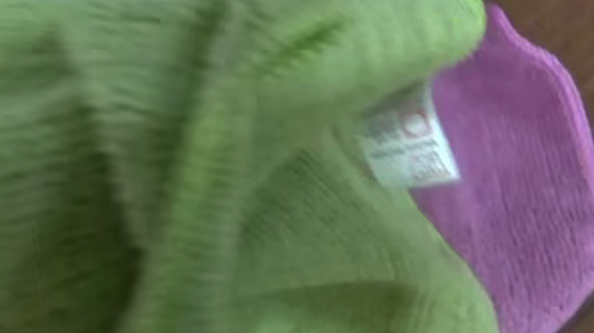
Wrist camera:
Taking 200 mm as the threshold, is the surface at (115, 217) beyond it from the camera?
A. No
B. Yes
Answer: A
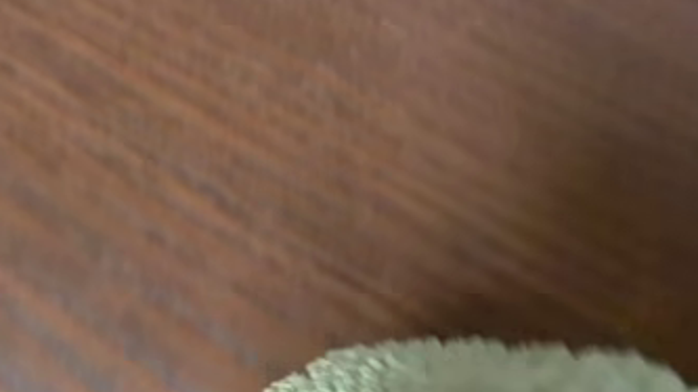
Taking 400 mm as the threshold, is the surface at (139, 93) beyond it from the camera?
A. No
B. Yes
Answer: A
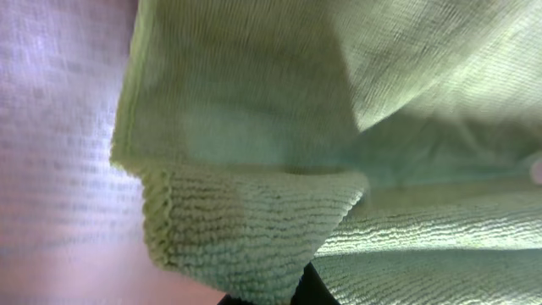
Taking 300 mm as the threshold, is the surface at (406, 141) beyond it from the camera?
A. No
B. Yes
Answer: A
